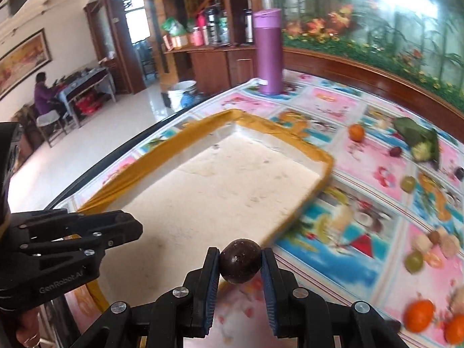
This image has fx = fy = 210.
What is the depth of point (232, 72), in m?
1.307
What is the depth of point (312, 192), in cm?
20.3
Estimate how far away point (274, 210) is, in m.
0.231
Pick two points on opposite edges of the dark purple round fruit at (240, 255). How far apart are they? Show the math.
True size ≈ 2.6 cm
Endpoints: (240, 238), (240, 283)
Size in the image = 283 − 238 = 45 px
